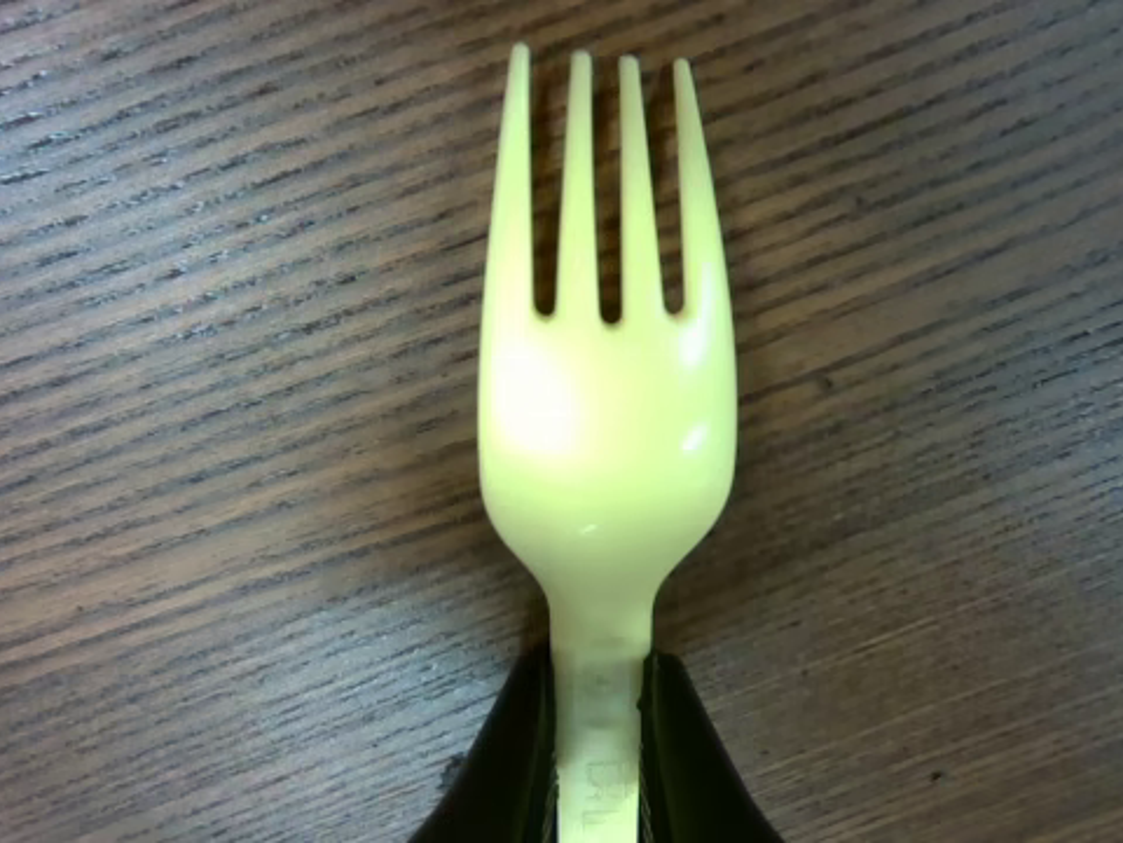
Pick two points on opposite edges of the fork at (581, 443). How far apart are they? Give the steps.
Actual size ≈ 2.7 cm
Endpoints: (480, 443), (735, 443)
Size in the image = 735 − 480 = 255 px
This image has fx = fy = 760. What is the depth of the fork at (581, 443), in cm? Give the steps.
Distance from the camera = focal length × actual size / size in the image = 760 × 2.7 / 255 = 8.0 cm
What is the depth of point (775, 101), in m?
0.076
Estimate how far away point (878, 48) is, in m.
0.075
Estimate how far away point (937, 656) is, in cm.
10.4
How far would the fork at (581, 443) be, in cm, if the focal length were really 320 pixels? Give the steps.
Distance from the camera = focal length × actual size / size in the image = 320 × 2.7 / 255 = 3.4 cm
